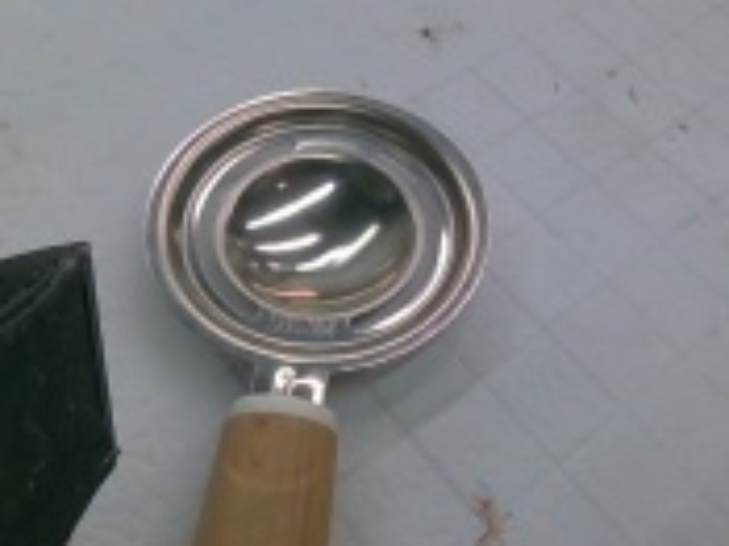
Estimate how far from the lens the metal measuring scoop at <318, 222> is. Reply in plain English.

I'd estimate 20.2 centimetres.

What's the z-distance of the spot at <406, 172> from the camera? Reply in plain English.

Roughly 21.0 centimetres from the viewpoint.

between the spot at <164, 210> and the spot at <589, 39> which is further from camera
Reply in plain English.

The farther one is the spot at <589, 39>.

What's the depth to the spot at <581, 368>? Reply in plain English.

It's about 19.5 centimetres away.

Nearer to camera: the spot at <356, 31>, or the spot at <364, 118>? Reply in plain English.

The closer one is the spot at <364, 118>.

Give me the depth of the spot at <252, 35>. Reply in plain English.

The camera is 25.2 centimetres from the spot at <252, 35>.

